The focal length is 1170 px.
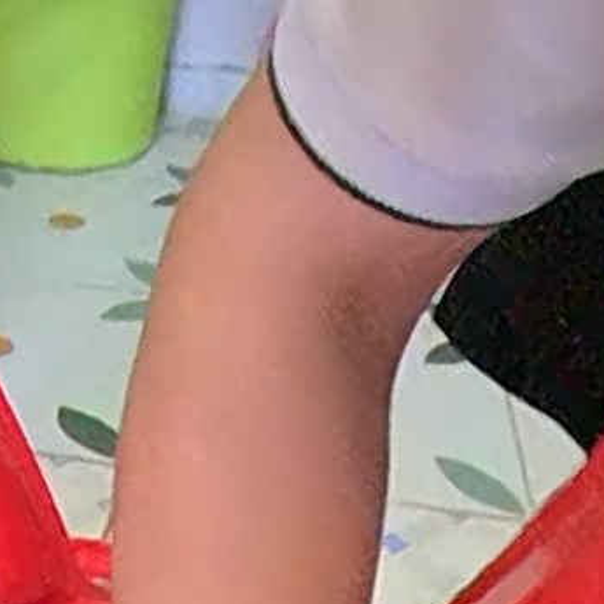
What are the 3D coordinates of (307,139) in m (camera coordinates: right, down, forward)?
(0.001, -0.041, 0.298)

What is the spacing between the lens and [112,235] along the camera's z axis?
132.4 centimetres

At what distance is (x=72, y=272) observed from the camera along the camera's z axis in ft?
4.199

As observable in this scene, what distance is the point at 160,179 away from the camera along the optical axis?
1.442 m

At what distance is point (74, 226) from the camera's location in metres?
1.298

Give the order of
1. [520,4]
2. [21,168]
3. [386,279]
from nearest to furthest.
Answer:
[520,4], [386,279], [21,168]

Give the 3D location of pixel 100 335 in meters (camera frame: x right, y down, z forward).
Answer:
(-0.226, 0.037, 1.299)

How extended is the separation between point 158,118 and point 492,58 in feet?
4.233

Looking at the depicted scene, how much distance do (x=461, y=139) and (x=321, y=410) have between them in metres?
0.088

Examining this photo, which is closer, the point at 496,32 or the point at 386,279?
the point at 496,32

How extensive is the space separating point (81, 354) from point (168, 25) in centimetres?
44.3

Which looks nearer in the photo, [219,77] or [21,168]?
[21,168]

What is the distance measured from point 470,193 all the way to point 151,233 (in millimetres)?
1132

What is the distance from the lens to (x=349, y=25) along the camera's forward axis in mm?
283

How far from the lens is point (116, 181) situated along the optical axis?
1415mm

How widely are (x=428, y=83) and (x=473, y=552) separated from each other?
0.625 m

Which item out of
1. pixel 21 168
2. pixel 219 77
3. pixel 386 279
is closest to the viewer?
pixel 386 279

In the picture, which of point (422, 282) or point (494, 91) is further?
point (422, 282)

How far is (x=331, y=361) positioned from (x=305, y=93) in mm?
73

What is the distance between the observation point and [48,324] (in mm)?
1243

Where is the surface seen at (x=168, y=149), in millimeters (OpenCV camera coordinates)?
(-168, -191, 1481)

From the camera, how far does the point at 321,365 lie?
318mm

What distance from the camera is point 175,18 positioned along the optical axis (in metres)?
1.461
